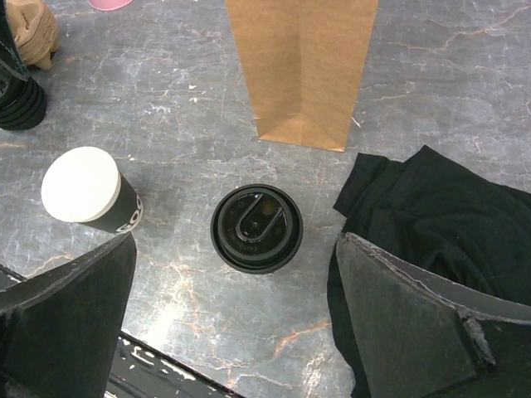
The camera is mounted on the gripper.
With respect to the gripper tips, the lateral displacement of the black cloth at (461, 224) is 9 inches to the right.
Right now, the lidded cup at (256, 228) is 7 inches from the gripper tips.
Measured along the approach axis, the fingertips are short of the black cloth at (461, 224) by 5 inches.
